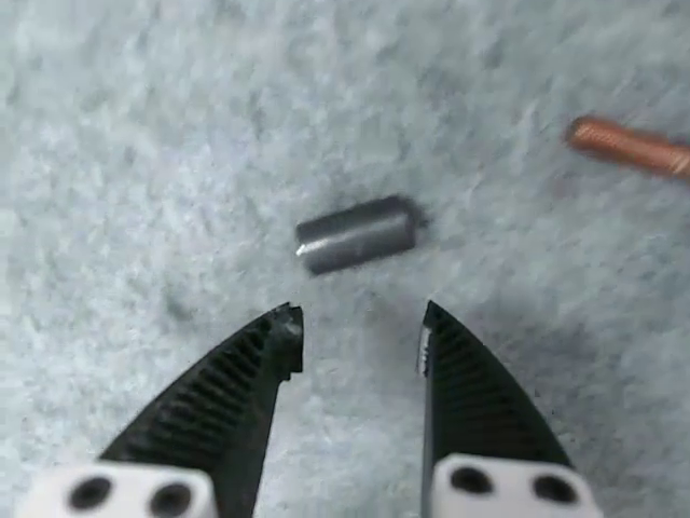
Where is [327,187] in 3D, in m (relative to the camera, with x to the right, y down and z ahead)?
(-0.004, -0.020, 0.152)

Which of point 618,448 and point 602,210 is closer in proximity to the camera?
point 602,210

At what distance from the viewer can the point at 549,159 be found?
0.474 ft

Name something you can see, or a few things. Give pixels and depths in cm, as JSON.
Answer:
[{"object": "copper bolt", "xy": [631, 146], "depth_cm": 13.8}, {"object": "short black sleeve", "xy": [356, 233], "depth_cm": 15.6}]

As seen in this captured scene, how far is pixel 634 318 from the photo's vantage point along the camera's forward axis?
165mm

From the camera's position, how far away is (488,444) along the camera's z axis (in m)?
0.085

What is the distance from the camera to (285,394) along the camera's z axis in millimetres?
188

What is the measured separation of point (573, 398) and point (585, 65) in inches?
4.62

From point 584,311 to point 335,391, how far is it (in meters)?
0.092

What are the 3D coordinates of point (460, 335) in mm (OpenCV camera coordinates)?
(29, 20, 116)

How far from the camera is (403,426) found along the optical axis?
19.3 centimetres

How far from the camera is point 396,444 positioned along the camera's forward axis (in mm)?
197

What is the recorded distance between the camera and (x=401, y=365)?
0.590 ft

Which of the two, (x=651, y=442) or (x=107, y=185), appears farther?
(x=651, y=442)

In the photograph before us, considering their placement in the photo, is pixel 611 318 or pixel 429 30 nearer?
pixel 429 30

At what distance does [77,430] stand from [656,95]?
0.236m

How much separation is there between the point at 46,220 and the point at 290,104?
0.091 metres

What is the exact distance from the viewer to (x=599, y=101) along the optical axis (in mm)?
137
